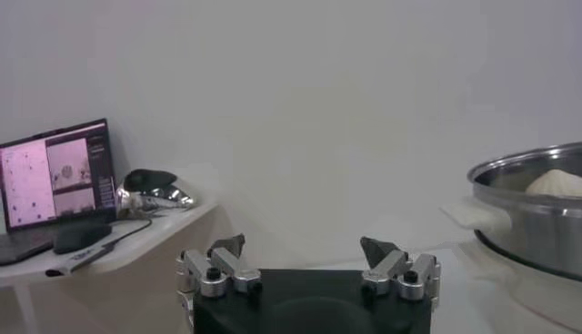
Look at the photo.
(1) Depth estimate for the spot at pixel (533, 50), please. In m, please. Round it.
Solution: 0.59 metres
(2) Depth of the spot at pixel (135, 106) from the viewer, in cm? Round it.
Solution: 77 centimetres
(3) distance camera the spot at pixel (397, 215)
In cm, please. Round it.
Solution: 69 centimetres
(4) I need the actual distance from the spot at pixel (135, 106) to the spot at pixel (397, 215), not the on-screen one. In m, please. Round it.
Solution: 0.71 metres
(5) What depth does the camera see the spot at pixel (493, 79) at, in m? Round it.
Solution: 0.62 metres
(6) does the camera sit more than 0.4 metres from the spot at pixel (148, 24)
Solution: yes
